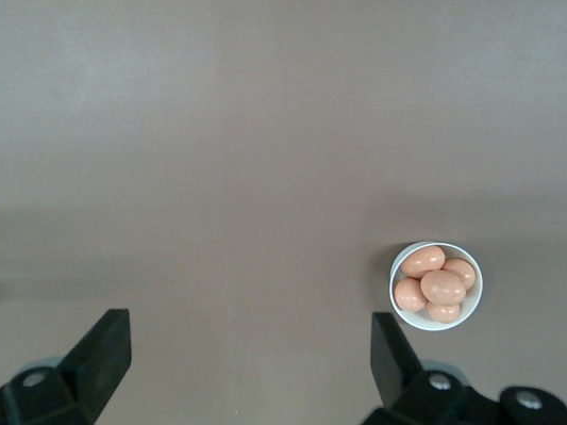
1.6 cm of clearance, enough for the orange-brown egg at column 410, row 297?
=> No
How far back from the lens is the bowl at column 419, row 319? No need to be exact.
=> 54 cm
Looking at this photo, what's the depth of the orange-brown egg at column 410, row 297? No need to be exact.
=> 53 cm
